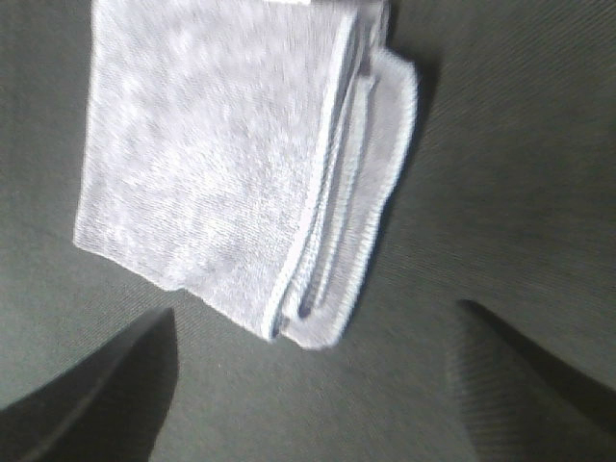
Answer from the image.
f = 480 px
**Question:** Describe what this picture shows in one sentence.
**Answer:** A folded pale greyish-lavender cloth lies on a dark surface, with two blurry dark gripper tips at the bottom corners.

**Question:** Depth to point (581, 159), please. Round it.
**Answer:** 0.17 meters

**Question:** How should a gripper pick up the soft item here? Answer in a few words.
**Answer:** Pinch the folded layers together gently.

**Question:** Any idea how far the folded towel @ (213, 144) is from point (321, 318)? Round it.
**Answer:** 0.10 meters

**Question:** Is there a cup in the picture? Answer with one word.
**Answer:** No

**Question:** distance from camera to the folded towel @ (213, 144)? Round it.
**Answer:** 0.22 meters

